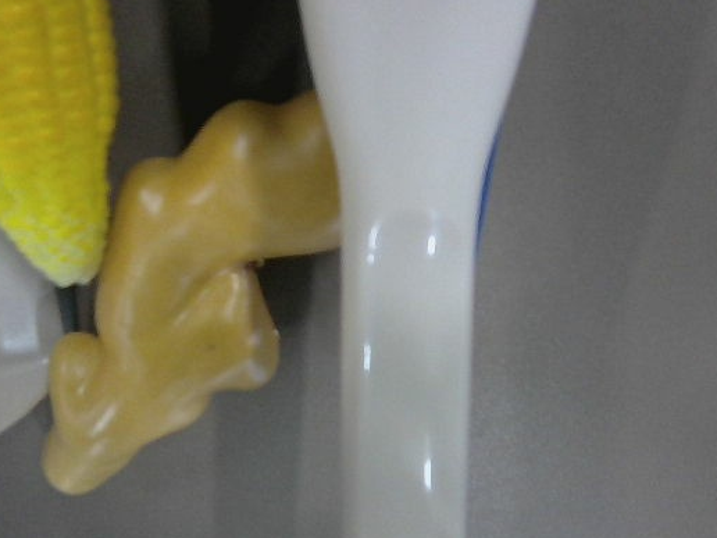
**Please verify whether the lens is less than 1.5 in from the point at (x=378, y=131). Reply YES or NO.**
NO

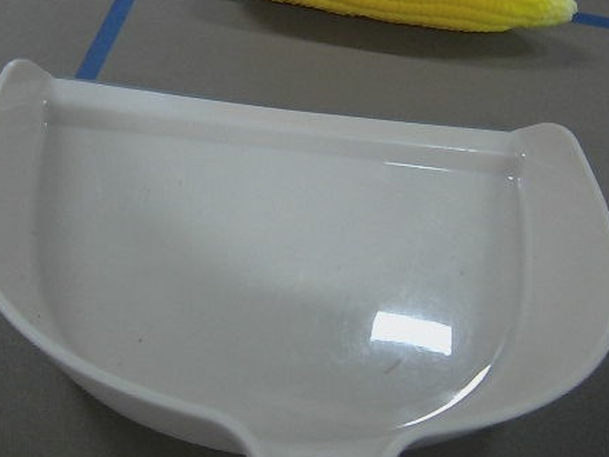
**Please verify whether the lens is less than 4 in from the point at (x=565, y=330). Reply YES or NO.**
NO

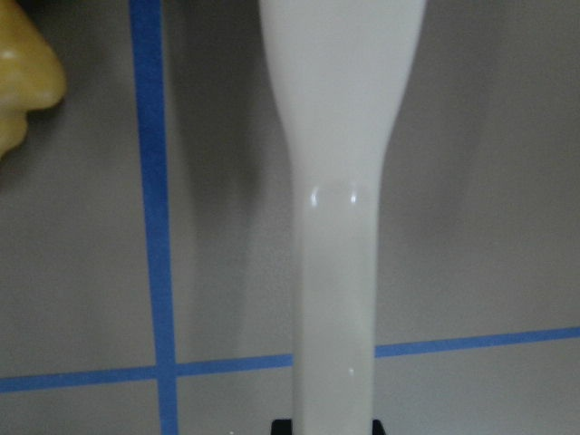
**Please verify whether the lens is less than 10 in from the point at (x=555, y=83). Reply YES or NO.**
YES

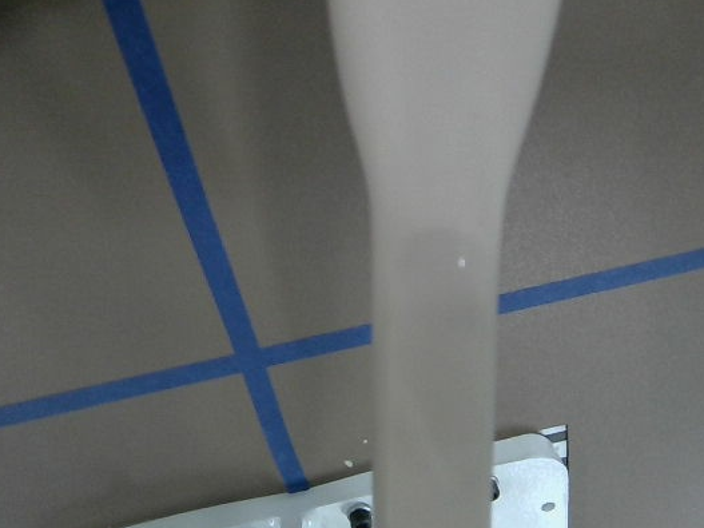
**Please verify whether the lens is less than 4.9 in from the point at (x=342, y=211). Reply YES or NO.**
NO

